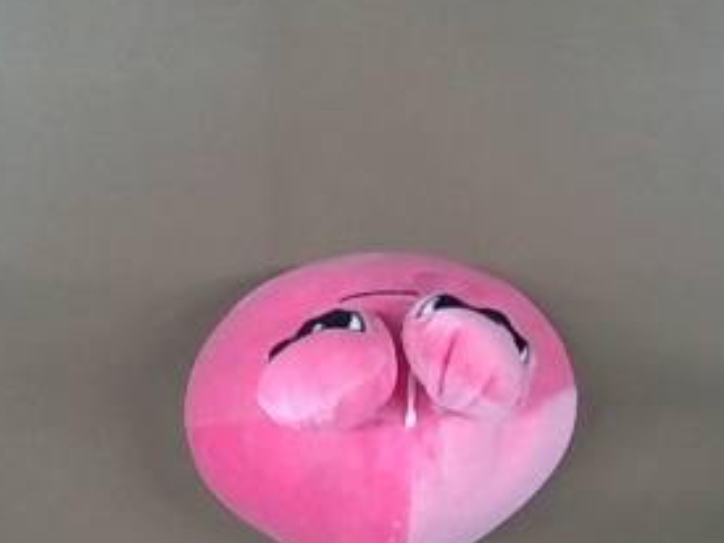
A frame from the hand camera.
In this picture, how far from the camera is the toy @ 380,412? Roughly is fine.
42cm
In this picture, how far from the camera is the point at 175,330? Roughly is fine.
55cm
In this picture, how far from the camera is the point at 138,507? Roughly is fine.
56cm
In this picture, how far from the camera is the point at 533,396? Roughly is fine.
46cm
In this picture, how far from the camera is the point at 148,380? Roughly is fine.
56cm
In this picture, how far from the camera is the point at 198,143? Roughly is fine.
54cm
